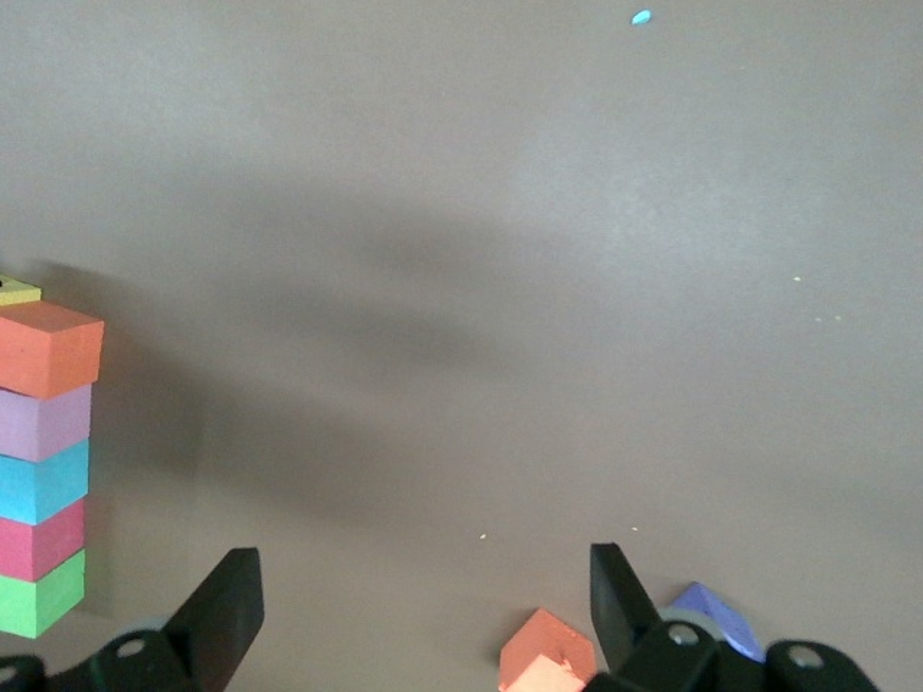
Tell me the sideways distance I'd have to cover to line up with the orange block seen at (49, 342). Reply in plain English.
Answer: The arm's lateral step to align the jaws with the orange block seen at (49, 342) is 0.315 m left.
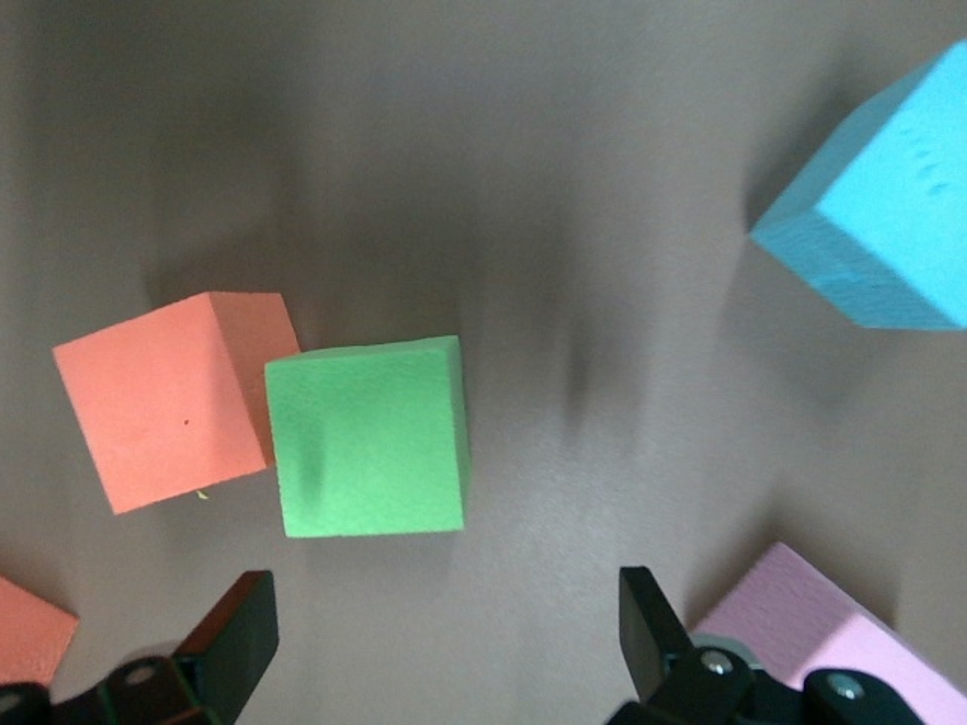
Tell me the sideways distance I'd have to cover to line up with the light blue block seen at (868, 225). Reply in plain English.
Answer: The arm's lateral step to align the jaws with the light blue block seen at (868, 225) is 0.124 m right.
